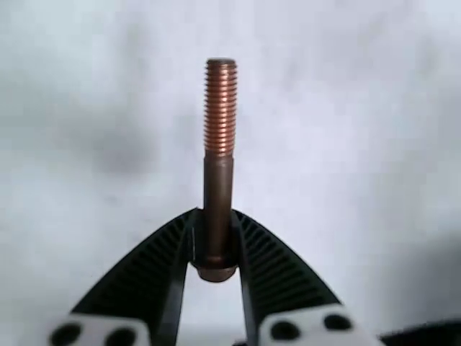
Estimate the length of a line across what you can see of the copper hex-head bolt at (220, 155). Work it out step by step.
True span ≈ 8.1 cm
Edges: (216, 281), (224, 59)
Span in the image = √((224 - 216)² + (281 - 59)²) = 222 px
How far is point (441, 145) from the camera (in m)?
0.169
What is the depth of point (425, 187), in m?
0.183
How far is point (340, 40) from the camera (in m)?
0.139
